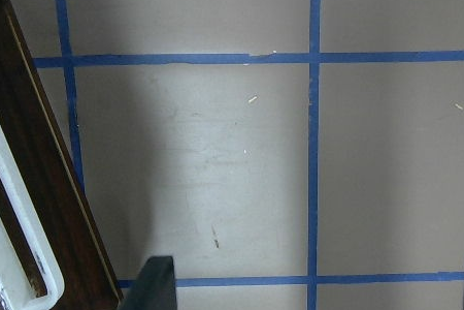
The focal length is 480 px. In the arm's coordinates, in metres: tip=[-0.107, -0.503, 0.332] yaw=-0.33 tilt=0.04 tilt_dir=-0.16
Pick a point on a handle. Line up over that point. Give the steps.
Handle: pixel (27, 309)
Going straight down, the gripper lands at: (289, 122)
Gap right in the picture ~ -0.194 m
Gap up in the picture ~ -0.108 m
Picture right, in the arm's axes = (cos(yaw), sin(yaw)) = (cos(-0.33), sin(-0.33)) = (0.946, -0.324)
Picture up, in the arm's axes = (-sin(yaw), cos(yaw)) = (0.324, 0.946)
Move = gap right * picture right + gap up * picture up = -0.194 * (0.946, -0.324) + (-0.108) * (0.324, 0.946) = (-0.219, -0.039) m
Target = tip + move = (-0.107, -0.503) + (-0.219, -0.039) = (-0.326, -0.542) m
Distance to move = sqrt((-0.219)**2 + (-0.039)**2) = 0.222 m
Lined up already (within 0.02 m)? 0.222 >= 0.02, so no
